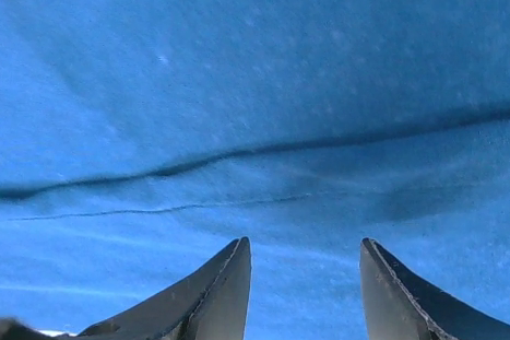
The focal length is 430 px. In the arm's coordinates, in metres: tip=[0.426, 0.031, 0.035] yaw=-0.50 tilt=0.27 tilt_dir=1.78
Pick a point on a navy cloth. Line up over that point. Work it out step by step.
Navy cloth: pixel (172, 92)
Where the gripper would land: (314, 206)
Error right in the image ~ -0.051 m
Error up in the image ~ 0.043 m
Image right, in the arm's axes = (cos(yaw), sin(yaw)) = (cos(-0.50), sin(-0.50)) = (0.878, -0.479)
Image up, in the arm's axes = (-sin(yaw), cos(yaw)) = (0.479, 0.878)
Move = error right * image right + error up * image up = -0.051 * (0.878, -0.479) + 0.043 * (0.479, 0.878) = (-0.024, 0.062) m
New position = tip + move = (0.426, 0.031) + (-0.024, 0.062) = (0.402, 0.093) m
Length of the move = sqrt((-0.024)**2 + 0.062**2) = 0.066 m
Lined up to begin with (within 0.02 m)? 0.066 >= 0.02, so no
